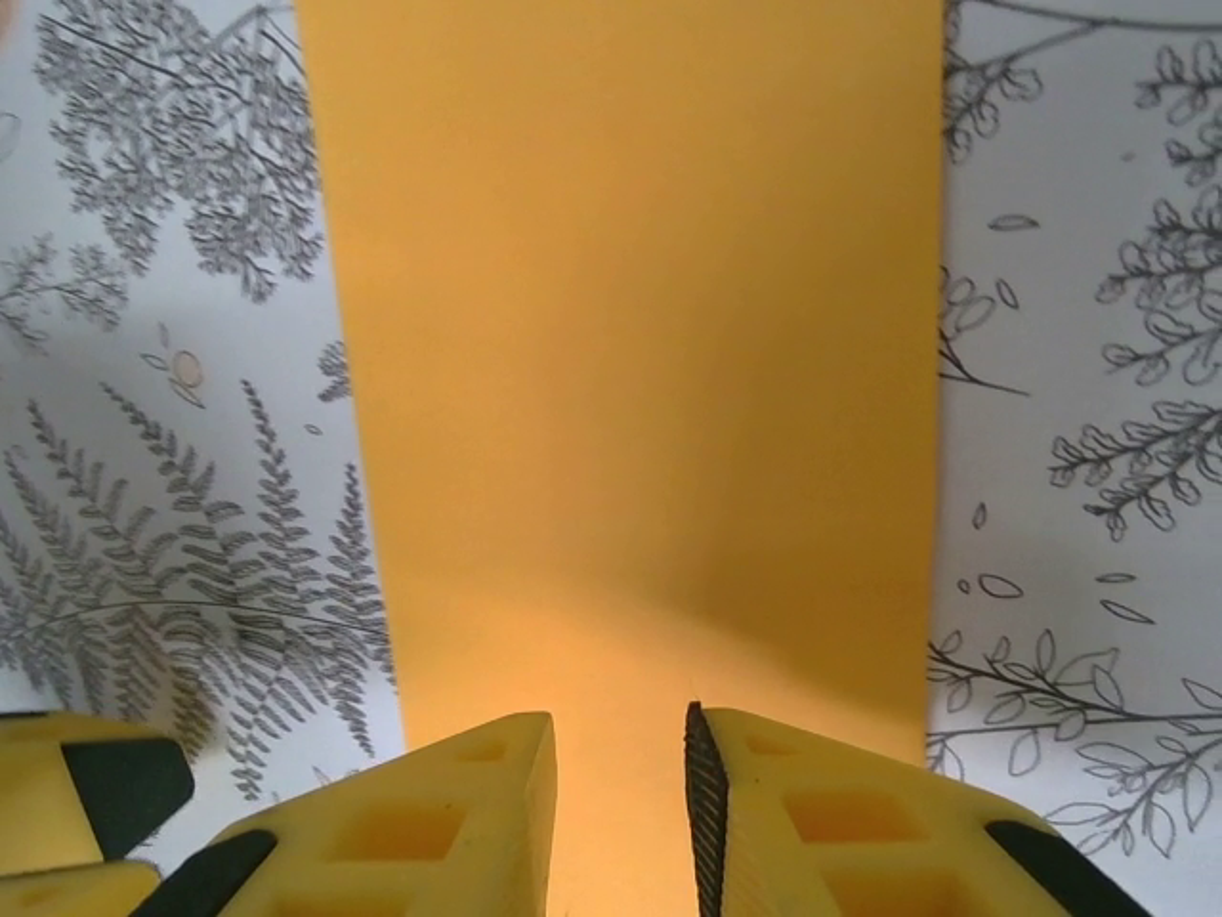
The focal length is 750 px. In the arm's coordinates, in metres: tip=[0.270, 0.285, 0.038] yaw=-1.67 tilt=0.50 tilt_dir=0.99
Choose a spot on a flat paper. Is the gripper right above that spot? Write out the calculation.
Flat paper: pixel (631, 344)
Spot straight below the gripper: (695, 653)
Gap right in the picture: about -0.010 m
Gap up in the picture: about 0.048 m
Picture right, in the arm's axes = (cos(yaw), sin(yaw)) = (cos(-1.67), sin(-1.67)) = (-0.099, -0.995)
Picture up, in the arm's axes = (-sin(yaw), cos(yaw)) = (0.995, -0.099)
Move = gap right * picture right + gap up * picture up = -0.010 * (-0.099, -0.995) + 0.048 * (0.995, -0.099) = (0.049, 0.005) m
Target = tip + move = (0.270, 0.285) + (0.049, 0.005) = (0.319, 0.290) m
Distance to move = sqrt(0.049^2 + 0.005^2) = 0.049 m
Lined up (within 0.02 m)? 0.049 >= 0.02, so no
